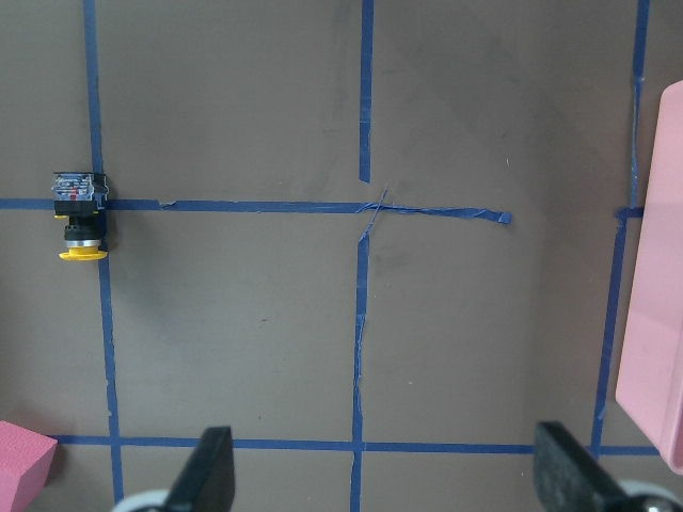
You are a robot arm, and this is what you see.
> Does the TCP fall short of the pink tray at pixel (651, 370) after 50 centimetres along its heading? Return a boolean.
False
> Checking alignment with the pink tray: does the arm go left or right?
Right.
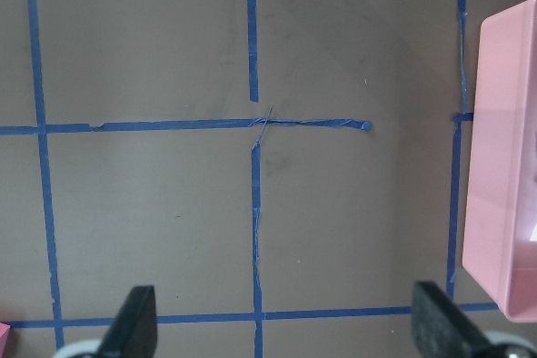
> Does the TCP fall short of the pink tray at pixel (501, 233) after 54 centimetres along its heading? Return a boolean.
False
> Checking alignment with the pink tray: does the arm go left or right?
Right.
